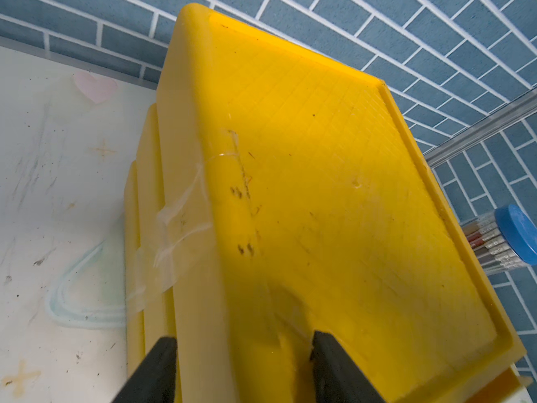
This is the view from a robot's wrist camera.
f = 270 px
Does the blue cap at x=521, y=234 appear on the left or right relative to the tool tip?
The answer is right.

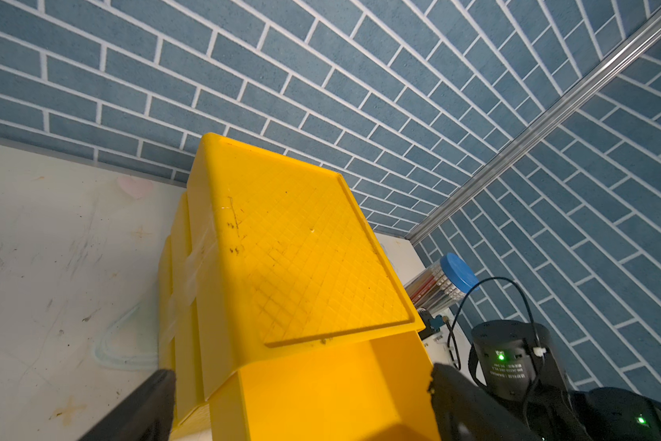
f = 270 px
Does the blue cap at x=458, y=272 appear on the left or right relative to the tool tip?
The answer is right.

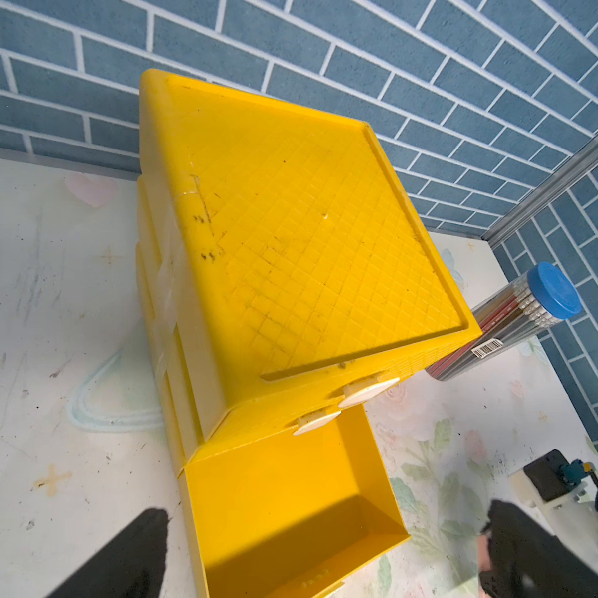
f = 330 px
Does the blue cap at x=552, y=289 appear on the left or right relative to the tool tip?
The answer is right.

